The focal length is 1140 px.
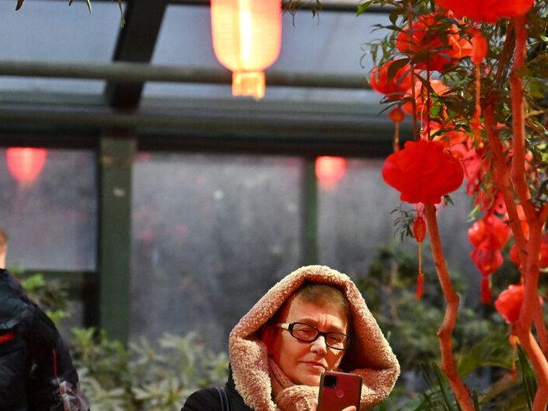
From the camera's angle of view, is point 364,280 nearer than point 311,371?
No

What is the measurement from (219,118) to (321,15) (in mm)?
843

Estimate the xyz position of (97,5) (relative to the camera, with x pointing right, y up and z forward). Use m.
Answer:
(-0.95, 1.09, 6.21)

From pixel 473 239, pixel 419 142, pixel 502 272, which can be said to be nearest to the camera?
pixel 419 142

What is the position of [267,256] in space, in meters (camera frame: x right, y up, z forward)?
(-0.04, -0.32, 7.10)

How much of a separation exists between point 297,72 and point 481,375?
88.4 inches

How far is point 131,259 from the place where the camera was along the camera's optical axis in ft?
22.7

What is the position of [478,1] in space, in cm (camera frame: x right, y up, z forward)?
(28, 28, 156)

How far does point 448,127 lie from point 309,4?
37cm

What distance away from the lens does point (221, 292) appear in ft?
23.0

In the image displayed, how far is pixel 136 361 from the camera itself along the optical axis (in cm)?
658

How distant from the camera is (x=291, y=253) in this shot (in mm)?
7139

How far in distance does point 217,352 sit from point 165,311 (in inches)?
17.7

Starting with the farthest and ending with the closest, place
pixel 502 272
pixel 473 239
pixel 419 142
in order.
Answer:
pixel 502 272 → pixel 473 239 → pixel 419 142

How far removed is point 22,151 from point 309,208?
1.78 m

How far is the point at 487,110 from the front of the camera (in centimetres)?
193

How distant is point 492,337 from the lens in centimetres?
397

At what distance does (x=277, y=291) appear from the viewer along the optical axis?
2080mm

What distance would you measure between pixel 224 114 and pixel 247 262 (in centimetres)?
97

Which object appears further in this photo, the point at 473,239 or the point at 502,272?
the point at 502,272

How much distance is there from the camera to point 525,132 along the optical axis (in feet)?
7.13

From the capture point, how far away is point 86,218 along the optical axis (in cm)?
691
